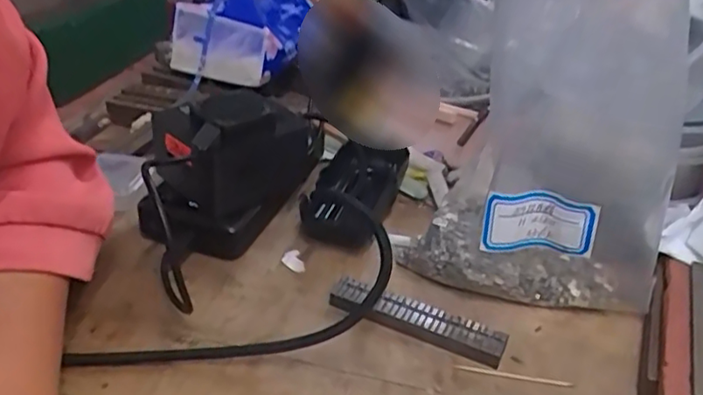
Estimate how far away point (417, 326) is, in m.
0.33
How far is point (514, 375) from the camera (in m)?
0.31
